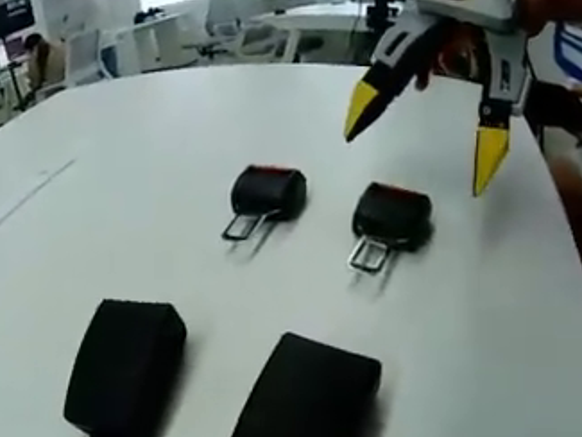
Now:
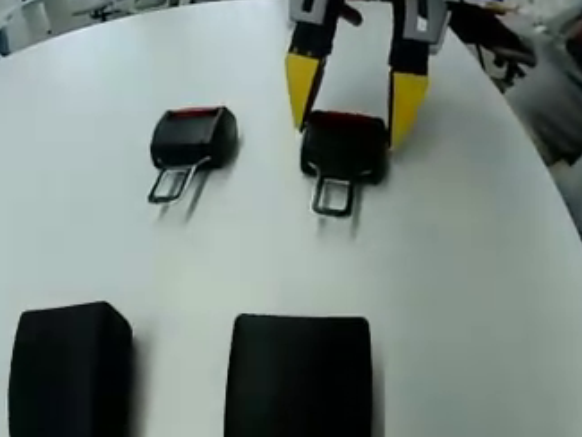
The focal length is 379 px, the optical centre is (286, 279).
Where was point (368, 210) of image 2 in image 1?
[400, 272]
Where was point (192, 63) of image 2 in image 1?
[280, 122]
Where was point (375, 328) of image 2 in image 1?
[388, 369]
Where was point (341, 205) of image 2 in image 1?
[376, 264]
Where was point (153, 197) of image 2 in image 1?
[225, 235]
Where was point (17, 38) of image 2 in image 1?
[126, 59]
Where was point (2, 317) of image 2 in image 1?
[74, 305]
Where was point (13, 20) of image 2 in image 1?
[124, 41]
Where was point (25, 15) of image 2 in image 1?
[136, 38]
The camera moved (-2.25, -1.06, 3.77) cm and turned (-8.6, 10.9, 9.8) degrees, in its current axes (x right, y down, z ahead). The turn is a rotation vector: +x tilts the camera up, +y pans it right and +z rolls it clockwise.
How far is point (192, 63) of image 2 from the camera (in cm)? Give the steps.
Same point in image 1: (280, 122)
Lens distortion: too large to triangulate
Depth by eye ≈ 34.7 cm
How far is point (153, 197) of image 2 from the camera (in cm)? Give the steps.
Same point in image 1: (225, 235)
Lens distortion: too large to triangulate
Depth by eye ≈ 21.1 cm
